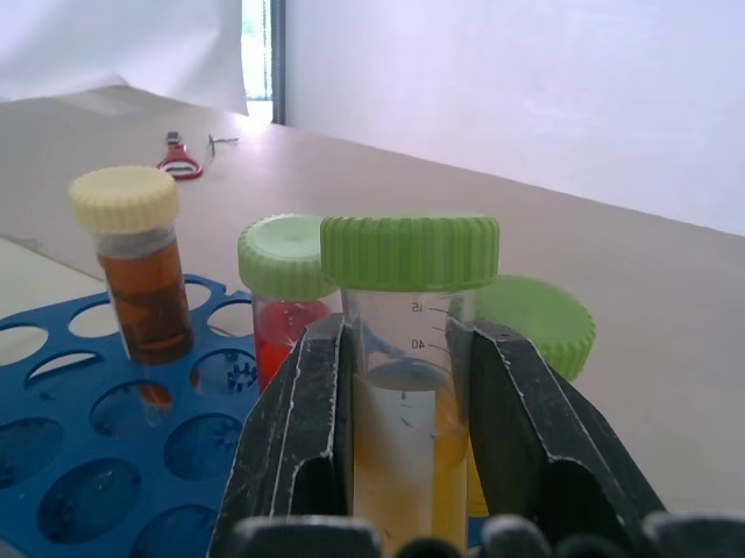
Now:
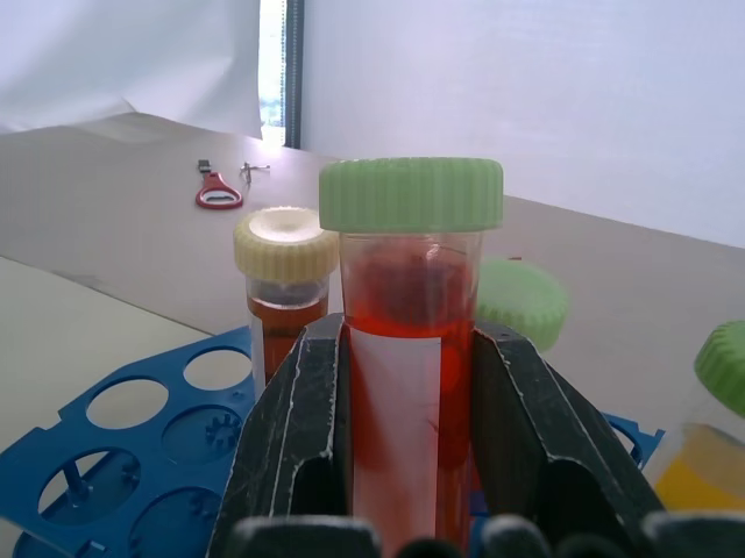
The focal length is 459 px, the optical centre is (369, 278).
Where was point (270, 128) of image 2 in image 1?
[257, 103]
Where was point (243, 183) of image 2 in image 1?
[208, 154]
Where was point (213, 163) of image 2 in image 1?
[182, 135]
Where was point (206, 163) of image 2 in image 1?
[175, 135]
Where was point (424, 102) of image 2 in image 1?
[405, 80]
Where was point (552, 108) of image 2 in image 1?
[529, 88]
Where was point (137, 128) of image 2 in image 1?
[118, 100]
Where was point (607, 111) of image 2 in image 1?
[583, 91]
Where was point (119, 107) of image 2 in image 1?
[109, 80]
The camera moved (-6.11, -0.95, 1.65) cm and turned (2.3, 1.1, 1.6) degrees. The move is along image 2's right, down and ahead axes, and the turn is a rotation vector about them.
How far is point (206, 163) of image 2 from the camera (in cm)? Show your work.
In image 1: (175, 135)
Lens distortion: small
Corrected for the turn = (175, 135) rotated by (-2.3, -1.1, -1.6) degrees = (163, 159)
Disparity in x = 163 − 206 = -43 px
Pixels from centre = 163 − 369 = -206 px
Depth = (focal length × move right − pixels from centre × move ahead) ÷ disparity = (459 × (-6.11) − (-206) × 1.65) ÷ (-43) = (-2804.49 − (-339.9)) ÷ (-43) = -2464.59 ÷ (-43) = 57.3 cm
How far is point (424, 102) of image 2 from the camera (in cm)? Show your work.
In image 1: (405, 80)
Lens distortion: small
Corrected for the turn = (405, 80) rotated by (-2.3, -1.1, -1.6) degrees = (390, 101)
Disparity in x = 390 − 424 = -34 px
Pixels from centre = 390 − 369 = 21 px
Depth = (focal length × move right − pixels from centre × move ahead) ÷ disparity = (459 × (-6.11) − 21 × 1.65) ÷ (-34) = (-2804.49 − 34.65) ÷ (-34) = -2839.14 ÷ (-34) = 83.5 cm
